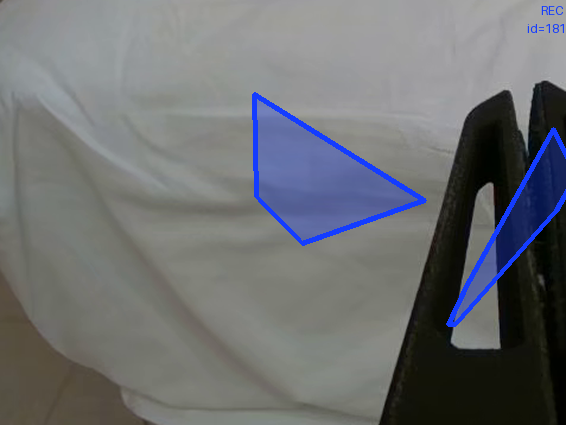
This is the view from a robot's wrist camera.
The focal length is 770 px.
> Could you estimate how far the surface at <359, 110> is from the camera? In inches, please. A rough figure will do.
16 inches.
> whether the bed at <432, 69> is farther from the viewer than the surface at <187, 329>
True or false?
false
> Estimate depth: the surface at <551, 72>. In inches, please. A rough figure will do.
That's 16 inches.
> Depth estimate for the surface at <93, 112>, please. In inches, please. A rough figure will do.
17 inches, roughly.
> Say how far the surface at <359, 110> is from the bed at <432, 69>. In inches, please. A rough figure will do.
Just about 2 inches.
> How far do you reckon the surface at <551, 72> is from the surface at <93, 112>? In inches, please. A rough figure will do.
They're about 10 inches apart.
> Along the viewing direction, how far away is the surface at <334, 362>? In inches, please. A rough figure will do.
I'd estimate 19 inches.
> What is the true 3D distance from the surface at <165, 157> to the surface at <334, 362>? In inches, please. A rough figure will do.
About 6 inches.
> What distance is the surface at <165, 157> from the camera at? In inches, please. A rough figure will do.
I'd estimate 17 inches.
